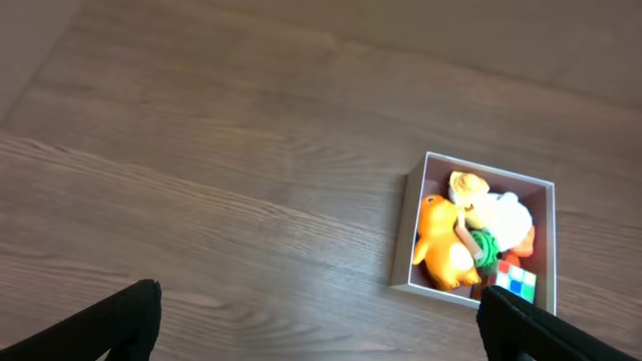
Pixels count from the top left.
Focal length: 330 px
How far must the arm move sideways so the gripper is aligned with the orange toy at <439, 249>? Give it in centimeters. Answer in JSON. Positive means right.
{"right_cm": 16.5}
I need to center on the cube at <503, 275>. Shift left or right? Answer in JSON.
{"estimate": "right"}
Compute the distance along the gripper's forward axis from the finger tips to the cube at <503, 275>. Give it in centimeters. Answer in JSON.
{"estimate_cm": 27.7}
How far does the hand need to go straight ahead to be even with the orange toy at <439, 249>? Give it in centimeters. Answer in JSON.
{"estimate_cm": 29.8}
